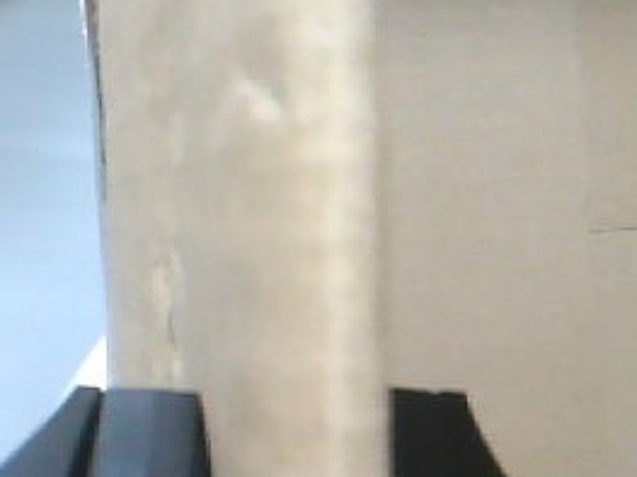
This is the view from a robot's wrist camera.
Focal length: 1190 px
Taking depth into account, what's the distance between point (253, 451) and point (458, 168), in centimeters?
I get 27.2 cm.

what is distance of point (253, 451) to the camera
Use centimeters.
It's about 8.4 cm away.

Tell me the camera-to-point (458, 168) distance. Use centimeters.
34.9 cm, roughly.

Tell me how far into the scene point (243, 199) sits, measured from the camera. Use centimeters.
Its depth is about 8.8 cm.

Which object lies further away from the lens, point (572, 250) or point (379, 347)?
That's point (572, 250).

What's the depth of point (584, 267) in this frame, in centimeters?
Looks like 34.8 cm.

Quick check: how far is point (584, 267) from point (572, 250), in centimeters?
Best guess: 0.6 cm.

